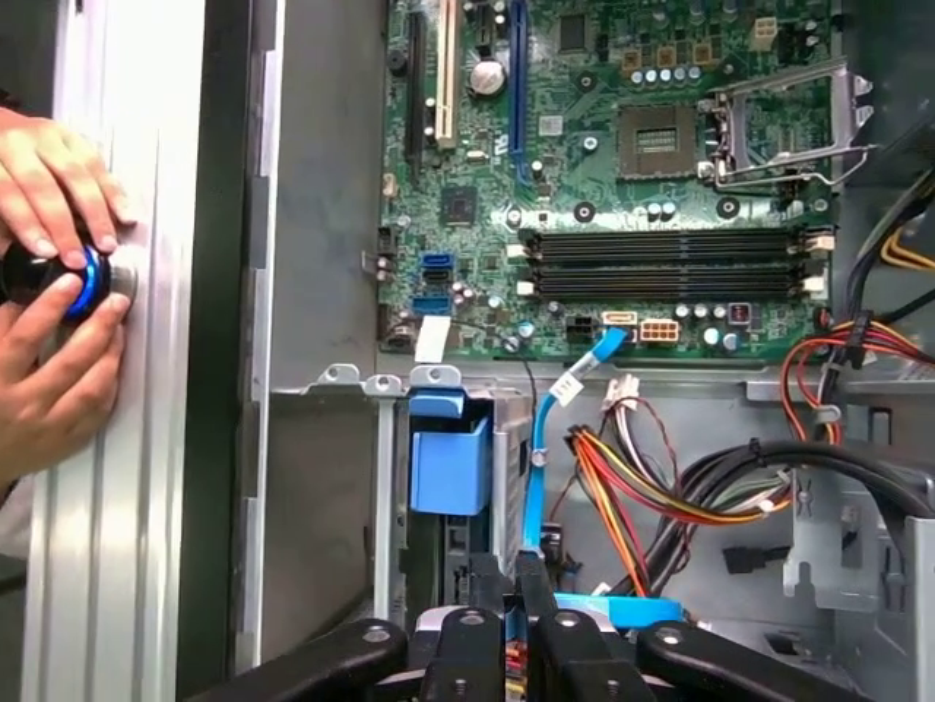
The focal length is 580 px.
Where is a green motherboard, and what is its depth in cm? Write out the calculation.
Position in the image: (557, 208)
Edges: (383, 181), (824, 181)
Span in pixels = 824 - 383 = 441 px
Actual span ~ 23.7 cm
Distance = focal length * actual span / span in pixels = 580 * 23.7 / 441 = 31.2 cm
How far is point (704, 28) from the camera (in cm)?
30.8
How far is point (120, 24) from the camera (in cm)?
41.2
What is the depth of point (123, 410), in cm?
40.0
